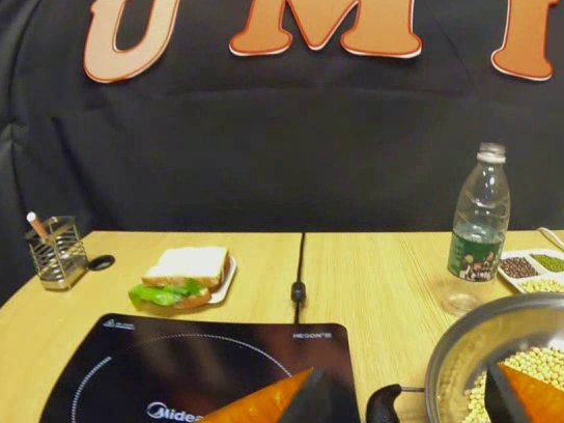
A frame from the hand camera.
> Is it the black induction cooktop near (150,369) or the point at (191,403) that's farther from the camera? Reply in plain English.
The black induction cooktop near (150,369) is the more distant one.
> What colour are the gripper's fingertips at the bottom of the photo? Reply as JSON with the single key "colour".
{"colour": "orange"}
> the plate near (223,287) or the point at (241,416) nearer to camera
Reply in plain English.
Should be the point at (241,416).
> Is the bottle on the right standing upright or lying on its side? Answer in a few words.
Standing upright
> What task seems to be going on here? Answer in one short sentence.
A robot gripper seems to be doing a food preparation or cooking task at a table.
